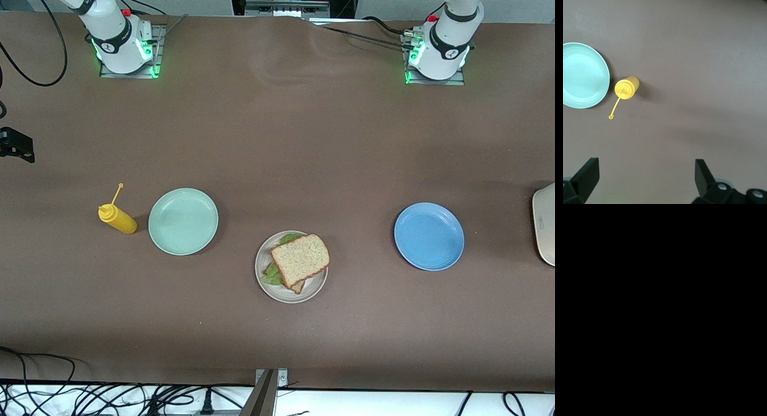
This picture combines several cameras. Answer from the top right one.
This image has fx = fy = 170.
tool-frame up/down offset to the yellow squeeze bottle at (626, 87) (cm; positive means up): 6.8
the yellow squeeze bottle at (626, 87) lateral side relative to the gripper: left
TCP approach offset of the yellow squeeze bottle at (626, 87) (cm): 23.2
